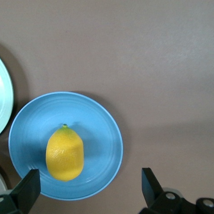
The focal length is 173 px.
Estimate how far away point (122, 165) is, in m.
0.32
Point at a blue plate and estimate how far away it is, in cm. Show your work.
Location: (97, 127)
Opposite edges: (21, 109), (111, 181)
Size in the image = √((111 - 21)² + (181 - 109)²) = 115 px
True size ≈ 19.3 cm
Distance = focal length × true size / size in the image = 173 × 19.3 / 115 = 29.0 cm
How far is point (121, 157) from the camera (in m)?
0.29
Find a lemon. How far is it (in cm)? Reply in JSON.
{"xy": [64, 154], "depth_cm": 25.0}
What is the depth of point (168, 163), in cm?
31.5
